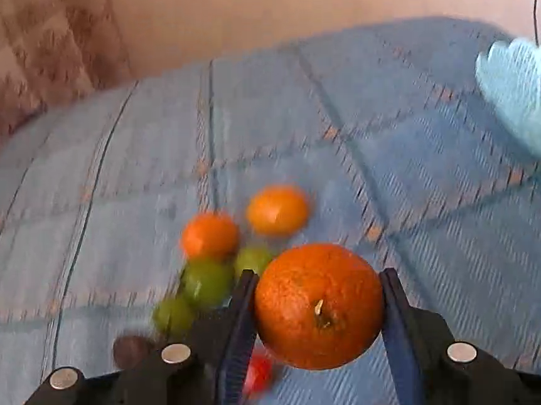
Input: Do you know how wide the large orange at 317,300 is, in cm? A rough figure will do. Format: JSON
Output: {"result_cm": 4}
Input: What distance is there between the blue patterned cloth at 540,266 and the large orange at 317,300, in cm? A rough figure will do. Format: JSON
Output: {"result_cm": 20}
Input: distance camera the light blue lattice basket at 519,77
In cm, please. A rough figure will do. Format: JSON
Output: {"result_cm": 35}
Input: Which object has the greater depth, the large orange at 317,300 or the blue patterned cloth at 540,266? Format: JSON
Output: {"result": "blue patterned cloth"}
